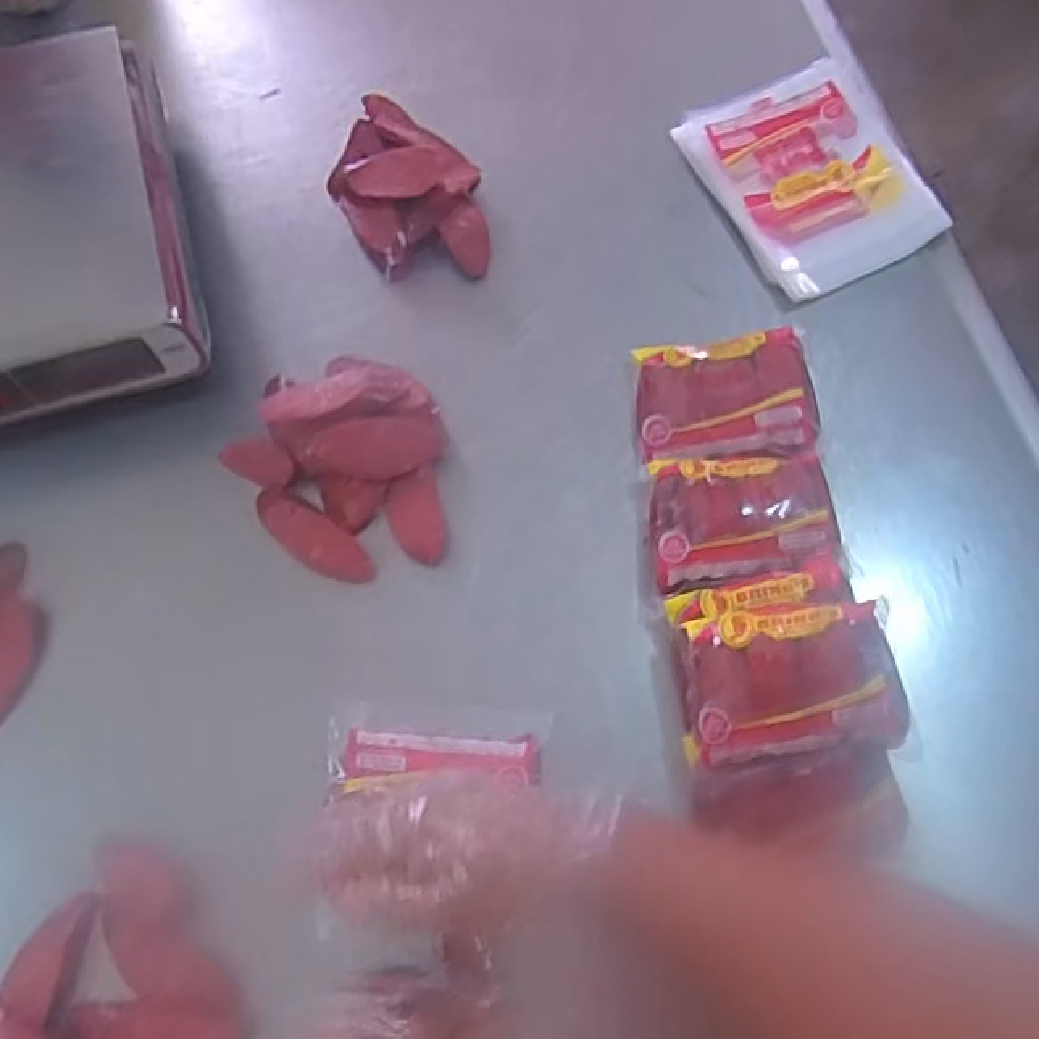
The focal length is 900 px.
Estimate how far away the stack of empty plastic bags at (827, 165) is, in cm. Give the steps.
Endpoints: (752, 91), (874, 272)
Actual size ≈ 18.7 cm
Apparent size = √((874 - 752)² + (272 - 91)²) = 218 px
Depth = focal length × actual size / apparent size = 900 × 18.7 / 218 = 77.2 cm
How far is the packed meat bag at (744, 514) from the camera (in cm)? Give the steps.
Endpoints: (646, 529), (840, 530)
Actual size ≈ 14.2 cm
Apparent size = √((840 - 646)² + (530 - 529)²) = 194 px
Depth = focal length × actual size / apparent size = 900 × 14.2 / 194 = 65.9 cm
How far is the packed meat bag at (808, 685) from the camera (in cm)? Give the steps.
Endpoints: (683, 701), (901, 677)
Actual size ≈ 13.9 cm
Apparent size = √((901 - 683)² + (701 - 677)²) = 219 px
Depth = focal length × actual size / apparent size = 900 × 13.9 / 219 = 57.1 cm
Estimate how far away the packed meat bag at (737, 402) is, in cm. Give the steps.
Endpoints: (634, 411), (813, 384)
Actual size ≈ 14.0 cm
Apparent size = √((813 - 634)² + (411 - 384)²) = 181 px
Depth = focal length × actual size / apparent size = 900 × 14.0 / 181 = 69.6 cm
